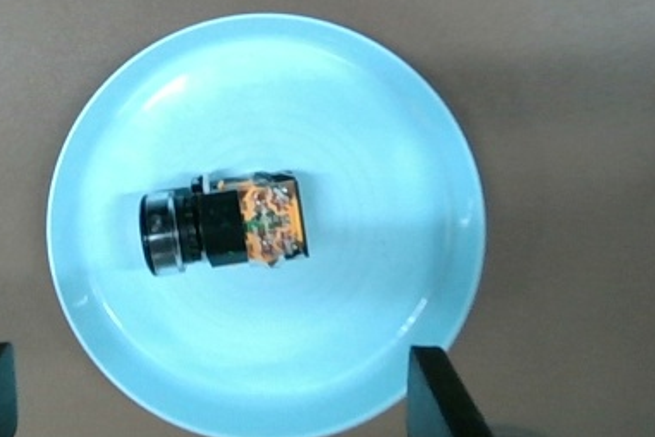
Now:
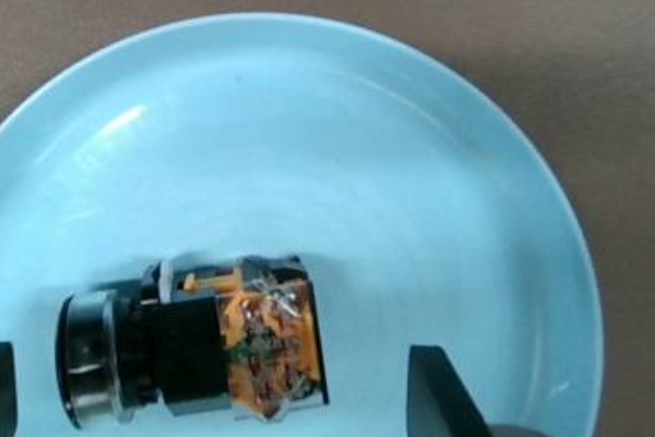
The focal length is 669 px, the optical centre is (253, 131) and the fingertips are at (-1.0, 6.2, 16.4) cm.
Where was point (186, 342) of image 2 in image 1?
[219, 218]
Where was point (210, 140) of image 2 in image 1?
[233, 95]
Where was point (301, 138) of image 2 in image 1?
[293, 94]
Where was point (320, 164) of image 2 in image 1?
[305, 111]
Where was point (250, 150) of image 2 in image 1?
[258, 102]
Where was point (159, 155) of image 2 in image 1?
[199, 106]
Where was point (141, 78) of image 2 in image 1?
[187, 56]
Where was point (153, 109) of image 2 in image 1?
[196, 76]
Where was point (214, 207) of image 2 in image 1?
[235, 139]
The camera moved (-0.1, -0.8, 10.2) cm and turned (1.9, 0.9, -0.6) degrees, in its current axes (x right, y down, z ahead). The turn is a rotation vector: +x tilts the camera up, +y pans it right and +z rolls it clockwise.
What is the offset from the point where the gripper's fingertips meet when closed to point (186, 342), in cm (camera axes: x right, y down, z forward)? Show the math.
Match in image 1: (219, 218)
Lens distortion: small
Without the rotation = (219, 218) rotated by (-1.9, -0.9, 0.6) degrees = (207, 240)
Disparity in y = 240 − 342 = -102 px
Pixels from centre = 240 − 131 = 109 px
Depth = (focal length × move down − pixels from centre × move ahead) / disparity = (669 × (-0.8) − 109 × 10.2) / (-102) = (-535.2 − 1111.8) / (-102) = -1647 / (-102) = 16.1 cm
Right of the camera = (x − centre x) × depth / focal length = (186 − 253) × 16.1 / 669 = -1.6 cm
Down from the camera = (y − centre y) × depth / focal length = (342 − 131) × 16.1 / 669 = 5.1 cm
Offset = (right, down, depth) − fingertips = (-1.6, 5.1, 16.1) − (-1.0, 6.2, 16.4) = (-0.6, -1.1, -0.3) cm
Would closing now pinch that exact spot? maybe
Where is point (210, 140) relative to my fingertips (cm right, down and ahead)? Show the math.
Match in image 1: (233, 95)
Lens distortion: small, but there's too little parallax to triangulate reliably
Depth ≈ 18.6 cm
Right of the camera = (x − centre x) × depth / focal length = (210 − 253) × 18.6 / 669 = -1.2 cm
Down from the camera = (y − centre y) × depth / focal length = (140 − 131) × 18.6 / 669 = 0.3 cm
Offset = (right, down, depth) − fingertips = (-1.2, 0.3, 18.6) − (-1.0, 6.2, 16.4) = (-0.2, -5.9, 2.2) cm
Would closing now pinch that exact spot? no
